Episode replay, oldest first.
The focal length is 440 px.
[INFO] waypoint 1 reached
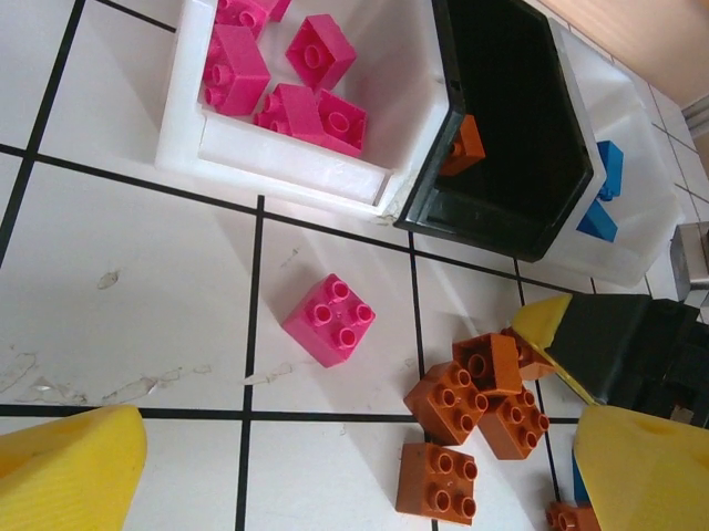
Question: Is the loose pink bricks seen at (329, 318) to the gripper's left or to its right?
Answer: left

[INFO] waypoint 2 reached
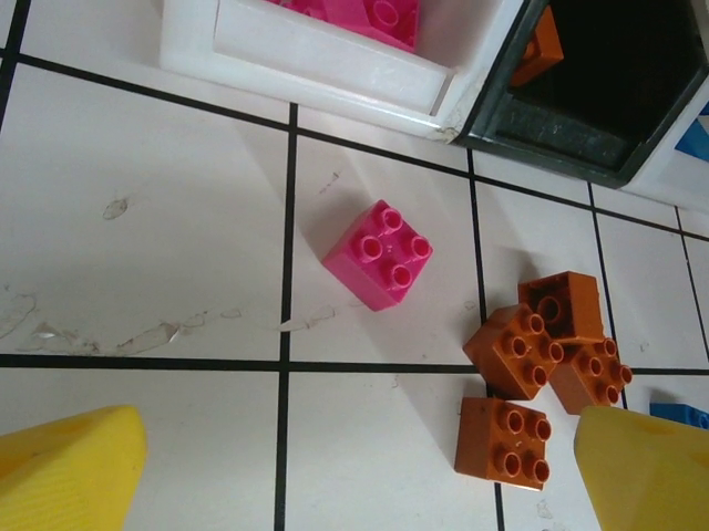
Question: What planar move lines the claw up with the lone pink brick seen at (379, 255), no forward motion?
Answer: right: 0.8 centimetres and up: 0.3 centimetres

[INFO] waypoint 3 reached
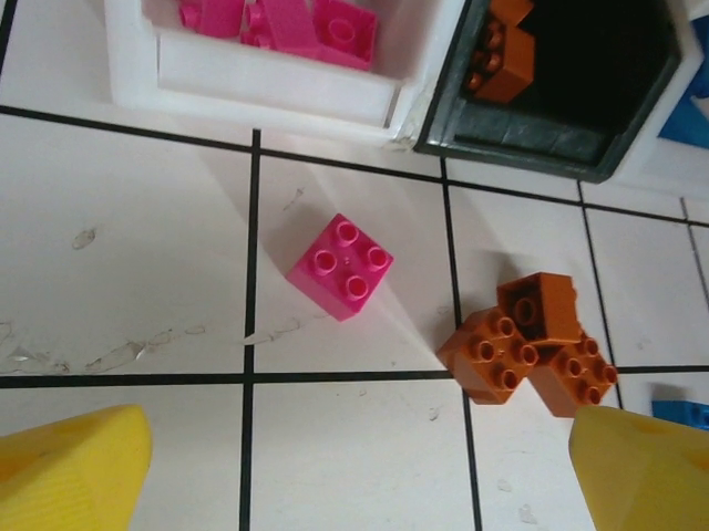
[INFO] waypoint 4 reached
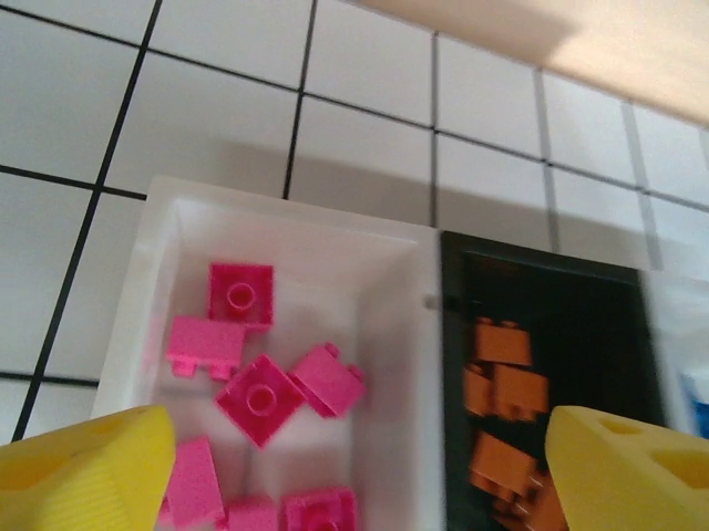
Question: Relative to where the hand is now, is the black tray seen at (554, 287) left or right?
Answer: right

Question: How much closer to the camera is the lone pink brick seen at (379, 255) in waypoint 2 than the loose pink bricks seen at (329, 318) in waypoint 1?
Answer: 3.4 centimetres

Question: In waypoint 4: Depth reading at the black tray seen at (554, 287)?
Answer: 22.9 centimetres

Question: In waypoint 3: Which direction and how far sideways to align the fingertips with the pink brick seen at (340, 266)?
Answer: left: 0.7 centimetres

